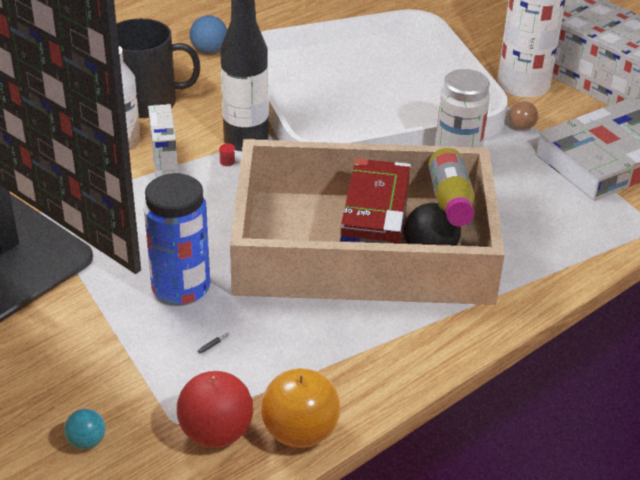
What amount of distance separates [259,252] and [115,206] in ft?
0.73

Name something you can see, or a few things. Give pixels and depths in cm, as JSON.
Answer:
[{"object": "ball", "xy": [523, 115], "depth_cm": 154.5}]

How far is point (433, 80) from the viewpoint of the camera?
65.28 inches

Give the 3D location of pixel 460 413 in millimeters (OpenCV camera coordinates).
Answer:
(294, 363, 2412)

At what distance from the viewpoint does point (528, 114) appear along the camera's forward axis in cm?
154.5

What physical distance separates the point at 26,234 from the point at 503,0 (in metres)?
0.89

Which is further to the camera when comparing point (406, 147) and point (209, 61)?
point (209, 61)

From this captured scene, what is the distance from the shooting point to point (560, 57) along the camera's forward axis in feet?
5.42

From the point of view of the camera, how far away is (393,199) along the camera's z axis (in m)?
1.31

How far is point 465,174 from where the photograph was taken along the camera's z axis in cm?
132.9

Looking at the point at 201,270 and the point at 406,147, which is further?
the point at 406,147

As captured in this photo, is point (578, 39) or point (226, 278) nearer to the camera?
point (226, 278)

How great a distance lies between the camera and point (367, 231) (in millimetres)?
1280

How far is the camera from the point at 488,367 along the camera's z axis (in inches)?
48.71

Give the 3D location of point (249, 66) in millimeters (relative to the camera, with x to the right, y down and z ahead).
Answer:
(-88, -216, 1435)

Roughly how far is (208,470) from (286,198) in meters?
0.43

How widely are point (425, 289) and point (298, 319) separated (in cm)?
14.6

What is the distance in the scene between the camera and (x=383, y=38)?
68.70 inches
